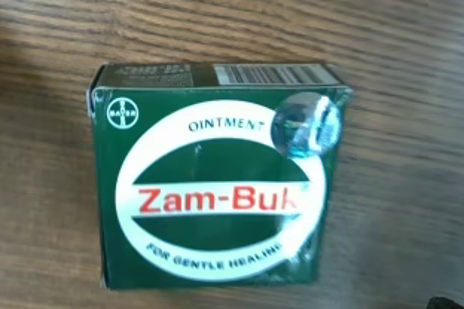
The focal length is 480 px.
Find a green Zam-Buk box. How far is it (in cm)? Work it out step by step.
Position in the image: (217, 134)
Endpoints: (97, 176), (332, 176)
Size in the image = 332 − 97 = 235 px
Physical size ≈ 6.2 cm
Distance = focal length × physical size ÷ size in the image = 480 × 6.2 ÷ 235 = 12.7 cm
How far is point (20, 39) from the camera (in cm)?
13.8
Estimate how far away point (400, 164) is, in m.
0.158
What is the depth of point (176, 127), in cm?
12.1
